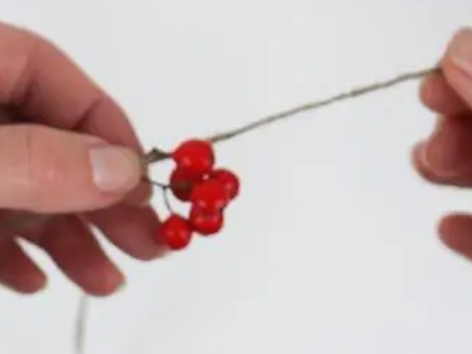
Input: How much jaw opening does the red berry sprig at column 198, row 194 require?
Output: Looks like 0.8 inches.
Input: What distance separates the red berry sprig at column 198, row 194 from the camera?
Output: 24.9 inches.
